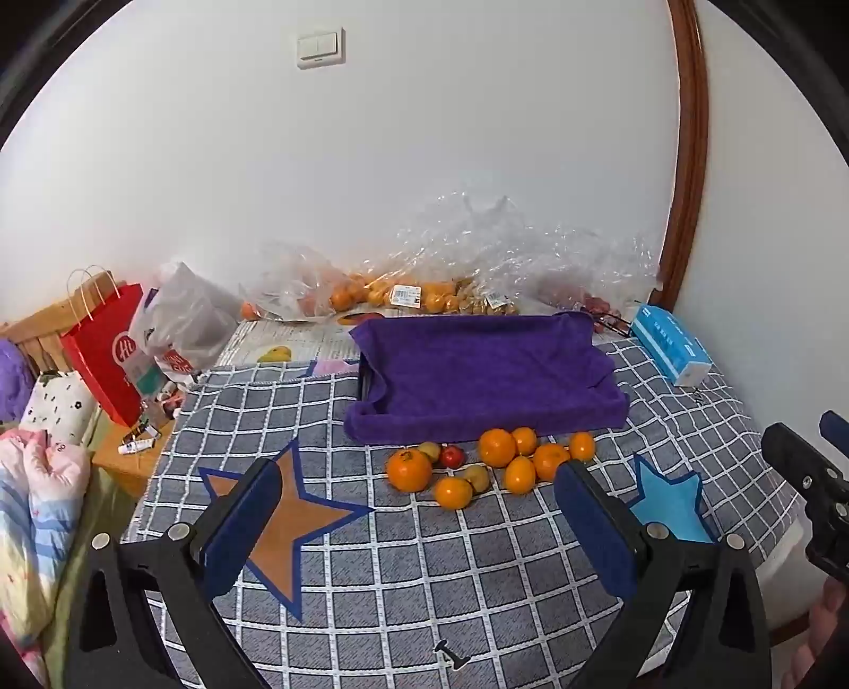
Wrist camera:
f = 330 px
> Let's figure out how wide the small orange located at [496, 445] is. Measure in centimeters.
3.9 cm
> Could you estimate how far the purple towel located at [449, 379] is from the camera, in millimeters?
432 mm
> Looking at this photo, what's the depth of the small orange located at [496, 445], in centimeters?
31.4 cm
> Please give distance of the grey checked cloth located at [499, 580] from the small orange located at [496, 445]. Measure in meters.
0.133 m
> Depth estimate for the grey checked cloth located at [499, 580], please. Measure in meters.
0.230 m
